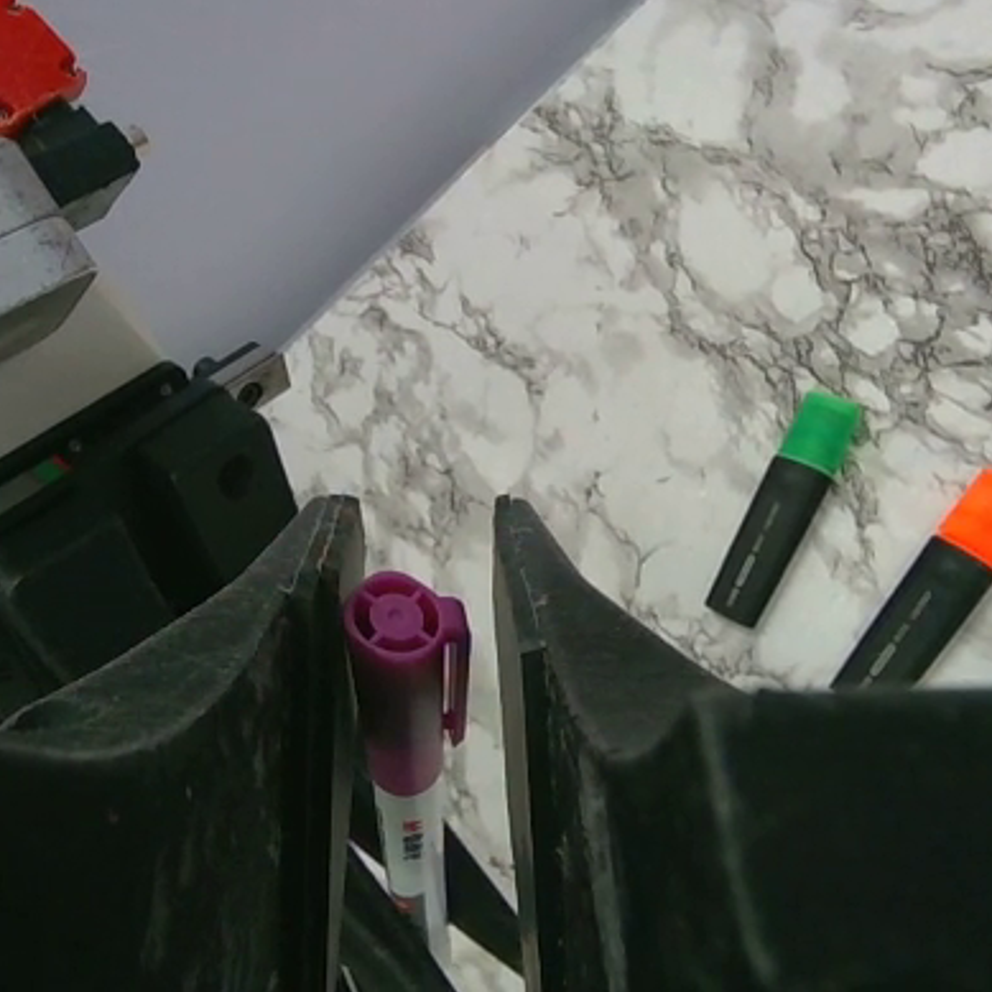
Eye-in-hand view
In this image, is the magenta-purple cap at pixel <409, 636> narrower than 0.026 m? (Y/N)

Y

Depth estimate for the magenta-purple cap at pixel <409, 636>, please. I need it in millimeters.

Looks like 117 mm.

